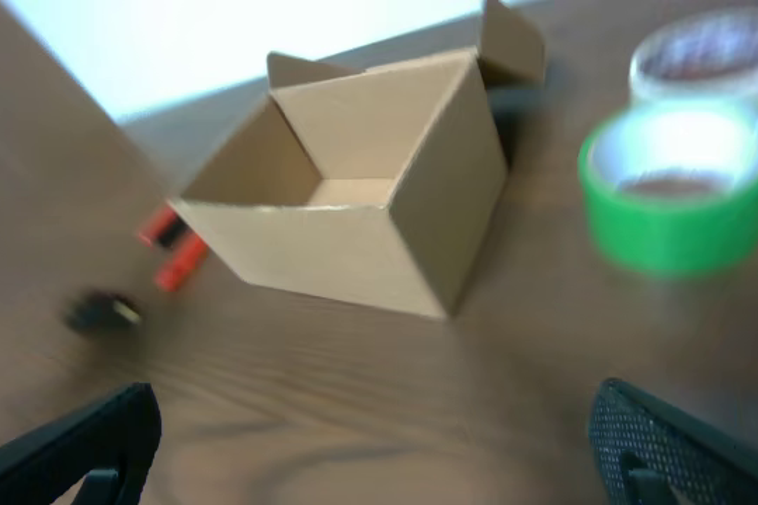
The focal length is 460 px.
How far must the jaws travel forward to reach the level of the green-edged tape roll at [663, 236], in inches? Roughly 5.3 in
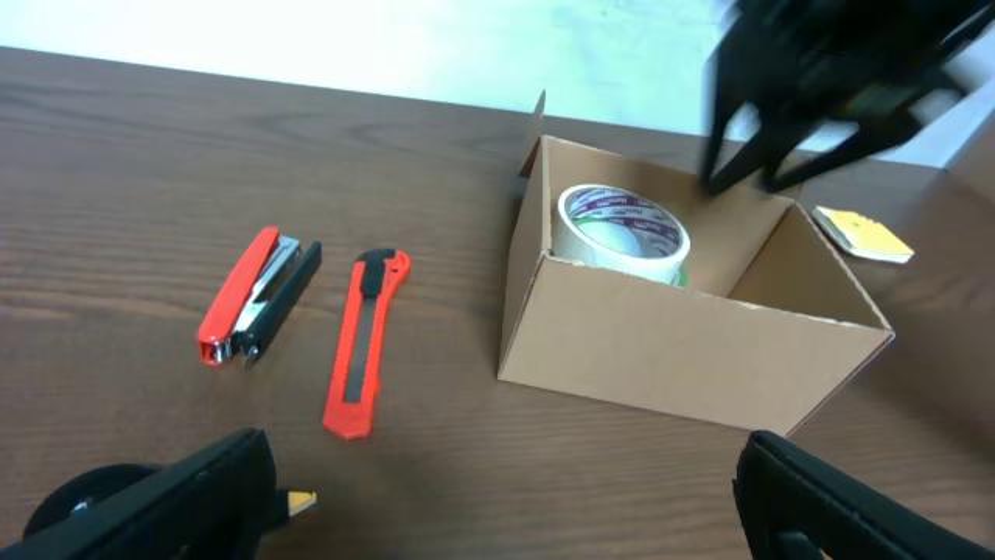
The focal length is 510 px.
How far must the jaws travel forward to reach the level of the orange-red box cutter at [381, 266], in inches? Roughly 9.4 in
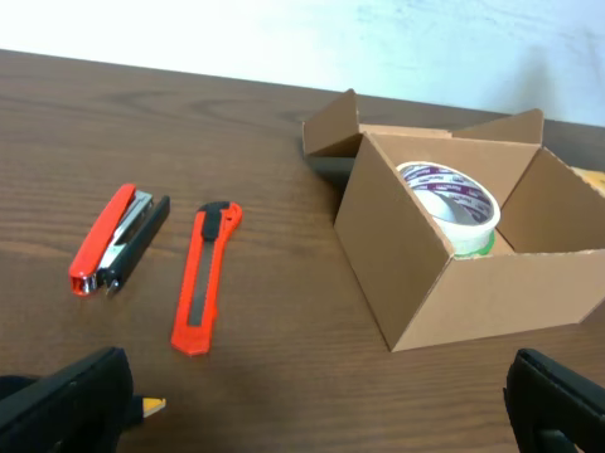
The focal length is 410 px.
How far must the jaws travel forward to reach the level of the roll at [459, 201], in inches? Roughly 9.6 in
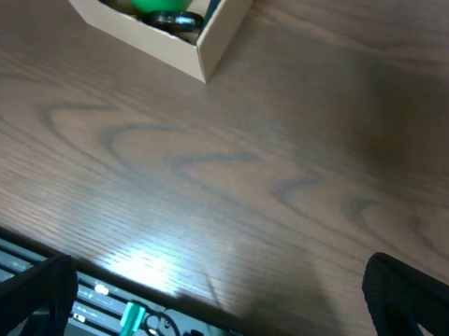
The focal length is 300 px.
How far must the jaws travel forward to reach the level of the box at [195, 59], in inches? Roughly 11.4 in
